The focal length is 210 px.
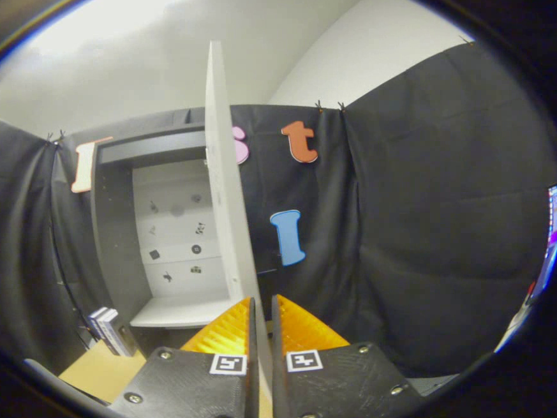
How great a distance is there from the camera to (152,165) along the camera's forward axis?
711 millimetres

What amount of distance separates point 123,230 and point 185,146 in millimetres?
386

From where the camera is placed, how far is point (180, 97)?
1.633 metres

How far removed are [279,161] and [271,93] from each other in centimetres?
206.6

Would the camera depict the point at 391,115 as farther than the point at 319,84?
No

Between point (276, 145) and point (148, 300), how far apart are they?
40.21 inches

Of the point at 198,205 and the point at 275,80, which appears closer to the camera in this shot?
the point at 198,205

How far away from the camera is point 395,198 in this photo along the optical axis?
3.010ft

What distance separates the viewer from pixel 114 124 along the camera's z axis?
2.635 ft

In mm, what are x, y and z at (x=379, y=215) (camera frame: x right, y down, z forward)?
(541, 35, 1030)

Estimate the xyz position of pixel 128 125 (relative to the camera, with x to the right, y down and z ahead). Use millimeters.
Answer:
(-796, -536, 833)

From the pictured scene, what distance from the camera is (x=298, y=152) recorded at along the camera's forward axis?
1.095 meters

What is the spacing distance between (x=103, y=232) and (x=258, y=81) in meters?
2.552

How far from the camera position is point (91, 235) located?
70.9cm

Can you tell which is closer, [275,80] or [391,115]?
[391,115]

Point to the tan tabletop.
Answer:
(103, 370)

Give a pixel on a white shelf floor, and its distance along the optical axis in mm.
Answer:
(173, 313), 511 mm

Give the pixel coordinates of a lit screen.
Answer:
(550, 246)

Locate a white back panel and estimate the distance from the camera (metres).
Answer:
(177, 226), 0.727 metres

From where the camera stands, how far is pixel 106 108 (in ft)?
4.135

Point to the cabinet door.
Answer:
(226, 188)

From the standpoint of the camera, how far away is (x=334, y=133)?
1.181 meters
